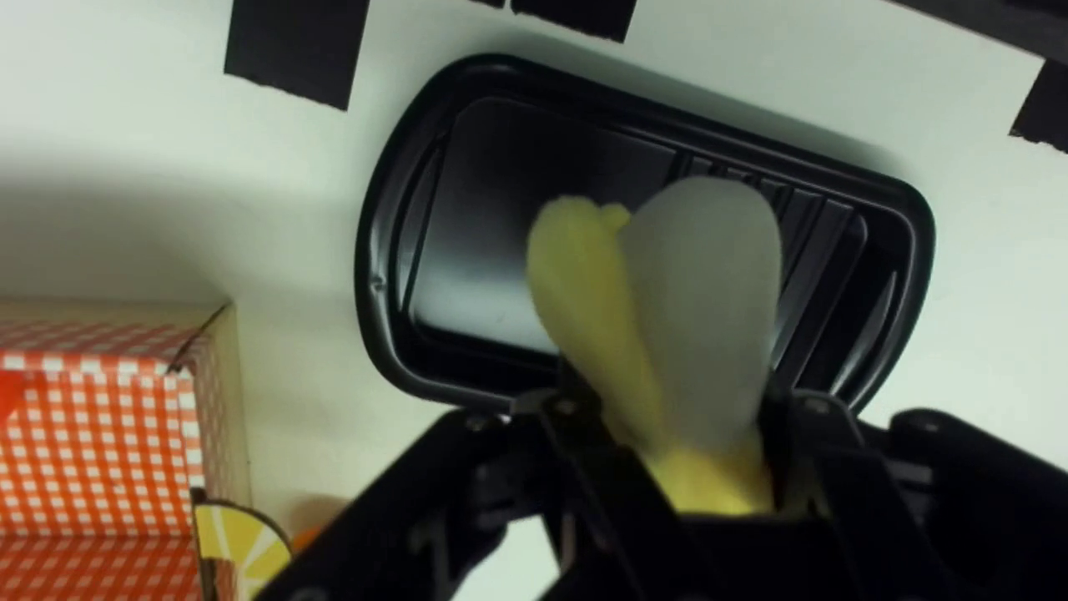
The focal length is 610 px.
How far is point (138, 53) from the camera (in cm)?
24.2
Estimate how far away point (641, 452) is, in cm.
13.4
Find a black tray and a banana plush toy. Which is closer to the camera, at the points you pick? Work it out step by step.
Black tray: at (517, 134), depth ≈ 26.3 cm
Banana plush toy: at (654, 282), depth ≈ 14.0 cm
Comparison: 14.0 < 26.3
Answer: banana plush toy
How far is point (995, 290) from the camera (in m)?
0.317
